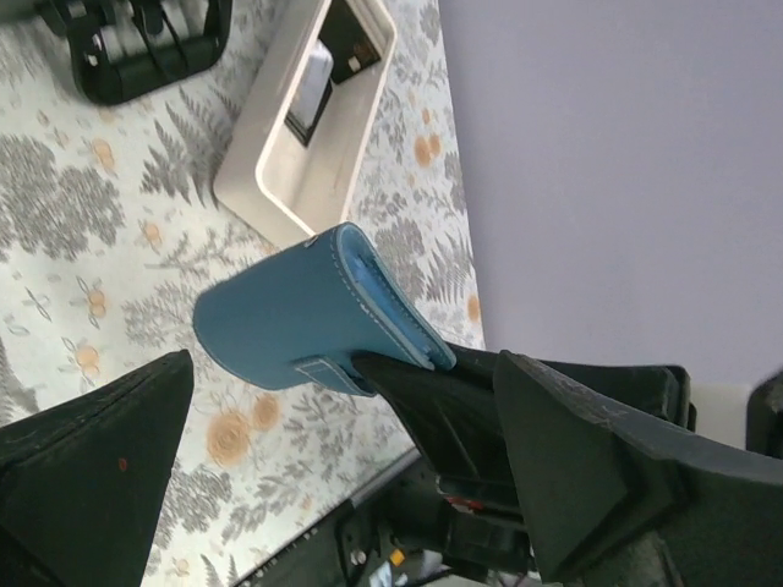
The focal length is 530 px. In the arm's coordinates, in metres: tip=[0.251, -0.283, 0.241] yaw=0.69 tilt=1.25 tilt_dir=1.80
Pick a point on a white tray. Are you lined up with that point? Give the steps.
White tray: at (284, 182)
Going straight down, the gripper lands at: (8, 368)
Offset right in the image ≈ 0.201 m
Offset up in the image ≈ 0.165 m
Image right, in the arm's axes = (cos(yaw), sin(yaw)) = (cos(0.69), sin(0.69)) = (0.771, 0.637)
Image up, in the arm's axes = (-sin(yaw), cos(yaw)) = (-0.637, 0.771)
Move = offset right × image right + offset up × image up = 0.201 × (0.771, 0.637) + 0.165 × (-0.637, 0.771) = (0.050, 0.255) m
Goal = tip + move = (0.251, -0.283) + (0.050, 0.255) = (0.301, -0.028) m
Length of the move = √(0.050² + 0.255²) = 0.260 m
Lined up (within 0.02 m)? 0.260 ≥ 0.02, so no
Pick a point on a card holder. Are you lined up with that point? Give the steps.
Card holder: at (313, 308)
Going straight down, the gripper lands at: (8, 368)
Offset right in the image ≈ 0.035 m
Offset up in the image ≈ 0.023 m
Image right, in the arm's axes = (cos(yaw), sin(yaw)) = (cos(0.69), sin(0.69)) = (0.771, 0.637)
Image up, in the arm's axes = (-sin(yaw), cos(yaw)) = (-0.637, 0.771)
Move = offset right × image right + offset up × image up = 0.035 × (0.771, 0.637) + 0.023 × (-0.637, 0.771) = (0.012, 0.040) m
Goal = tip + move = (0.251, -0.283) + (0.012, 0.040) = (0.263, -0.243) m
Length of the move = √(0.012² + 0.040²) = 0.042 m
Lined up (within 0.02 m)? 0.042 ≥ 0.02, so no
